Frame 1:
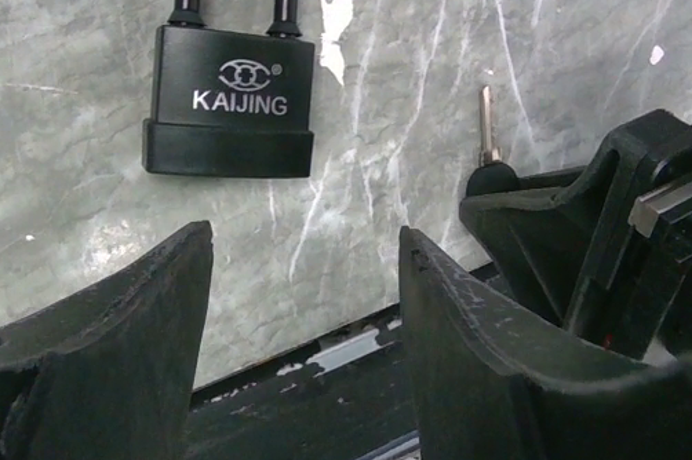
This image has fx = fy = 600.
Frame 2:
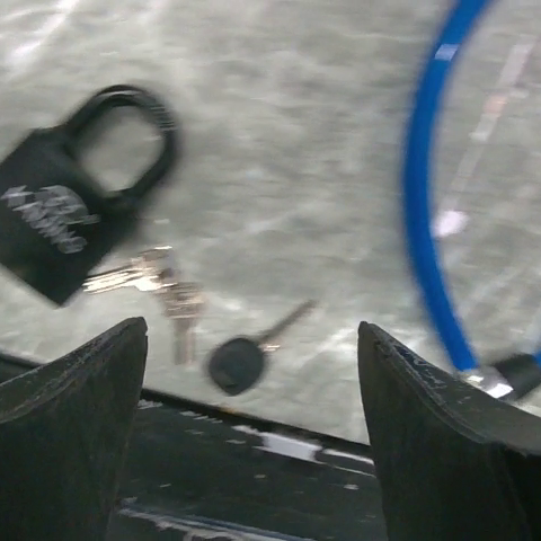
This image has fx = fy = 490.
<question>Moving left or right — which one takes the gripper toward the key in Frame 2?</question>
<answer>left</answer>
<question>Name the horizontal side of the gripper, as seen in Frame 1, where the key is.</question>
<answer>right</answer>
